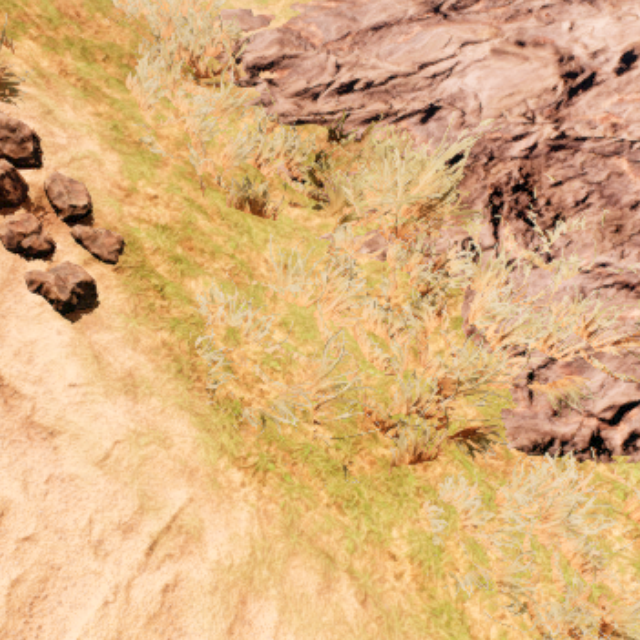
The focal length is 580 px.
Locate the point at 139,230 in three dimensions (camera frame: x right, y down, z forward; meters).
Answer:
(-0.63, -0.31, 1.96)

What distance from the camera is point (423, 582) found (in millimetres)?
1699

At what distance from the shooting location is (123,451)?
1402 mm

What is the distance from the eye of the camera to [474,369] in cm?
220

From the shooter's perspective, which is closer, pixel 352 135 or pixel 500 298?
pixel 500 298

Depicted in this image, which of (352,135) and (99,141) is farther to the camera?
(352,135)

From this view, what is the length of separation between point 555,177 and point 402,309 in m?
0.90

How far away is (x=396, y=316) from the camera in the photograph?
2.36 m

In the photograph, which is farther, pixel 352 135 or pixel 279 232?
pixel 352 135

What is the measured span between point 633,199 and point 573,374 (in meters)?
0.79

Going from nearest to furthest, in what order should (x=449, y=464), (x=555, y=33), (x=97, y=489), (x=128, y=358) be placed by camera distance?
1. (x=97, y=489)
2. (x=128, y=358)
3. (x=449, y=464)
4. (x=555, y=33)

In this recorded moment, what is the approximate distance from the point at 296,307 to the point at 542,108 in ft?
5.09

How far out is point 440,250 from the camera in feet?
8.55

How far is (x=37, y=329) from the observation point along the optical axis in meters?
1.48

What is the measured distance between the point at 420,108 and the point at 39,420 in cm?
234

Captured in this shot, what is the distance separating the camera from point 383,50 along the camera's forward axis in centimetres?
312

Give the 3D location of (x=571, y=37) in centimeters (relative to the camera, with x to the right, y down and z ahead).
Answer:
(112, -130, 303)

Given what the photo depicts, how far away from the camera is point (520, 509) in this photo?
197 centimetres

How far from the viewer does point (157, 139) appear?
240 cm

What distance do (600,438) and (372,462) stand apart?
1012 millimetres

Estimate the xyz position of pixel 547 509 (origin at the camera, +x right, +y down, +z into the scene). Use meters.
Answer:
(0.70, 0.61, 1.99)

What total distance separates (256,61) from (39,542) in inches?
108

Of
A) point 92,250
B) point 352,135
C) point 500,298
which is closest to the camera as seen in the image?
point 92,250
